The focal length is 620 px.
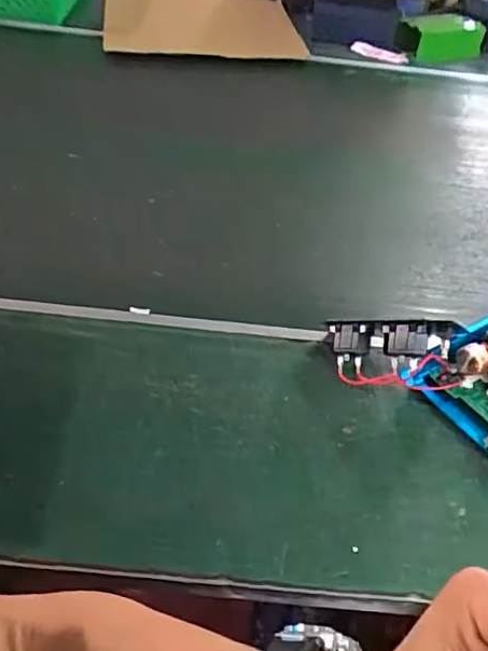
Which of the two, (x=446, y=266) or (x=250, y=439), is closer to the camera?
(x=250, y=439)

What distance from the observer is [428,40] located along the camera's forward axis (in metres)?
1.31

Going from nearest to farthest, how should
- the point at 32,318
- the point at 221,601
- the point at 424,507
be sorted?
the point at 221,601
the point at 424,507
the point at 32,318

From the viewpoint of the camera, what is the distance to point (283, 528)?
19.51 inches

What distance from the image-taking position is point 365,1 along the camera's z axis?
4.457 ft

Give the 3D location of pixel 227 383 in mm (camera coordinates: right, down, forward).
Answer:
(-16, 57, 604)

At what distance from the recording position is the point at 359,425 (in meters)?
0.58

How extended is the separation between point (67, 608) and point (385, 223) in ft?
2.36

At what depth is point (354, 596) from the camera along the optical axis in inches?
18.19

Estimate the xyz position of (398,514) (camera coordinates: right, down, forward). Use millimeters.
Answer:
(130, 160, 515)

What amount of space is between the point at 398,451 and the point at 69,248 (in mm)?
719

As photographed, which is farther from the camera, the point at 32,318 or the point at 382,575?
the point at 32,318

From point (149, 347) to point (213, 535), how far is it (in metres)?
0.21

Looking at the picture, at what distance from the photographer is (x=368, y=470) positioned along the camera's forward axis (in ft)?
1.79

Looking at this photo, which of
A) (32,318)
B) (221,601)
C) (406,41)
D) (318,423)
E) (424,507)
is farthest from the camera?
(406,41)

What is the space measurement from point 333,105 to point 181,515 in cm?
101.6

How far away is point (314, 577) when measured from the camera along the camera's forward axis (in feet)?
1.53

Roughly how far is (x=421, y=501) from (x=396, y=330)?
15.7 cm

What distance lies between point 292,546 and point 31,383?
0.29 metres

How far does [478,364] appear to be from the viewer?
602mm

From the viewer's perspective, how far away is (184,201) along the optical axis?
840 millimetres

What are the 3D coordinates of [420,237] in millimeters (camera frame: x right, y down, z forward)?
(247, -122, 875)

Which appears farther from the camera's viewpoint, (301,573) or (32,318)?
(32,318)
